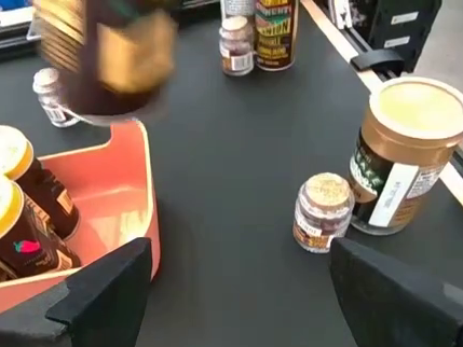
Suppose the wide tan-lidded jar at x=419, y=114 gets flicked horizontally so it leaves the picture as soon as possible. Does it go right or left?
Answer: Right
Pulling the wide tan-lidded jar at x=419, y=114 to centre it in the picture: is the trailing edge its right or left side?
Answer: Right
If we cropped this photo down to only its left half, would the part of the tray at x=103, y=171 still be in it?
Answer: Yes
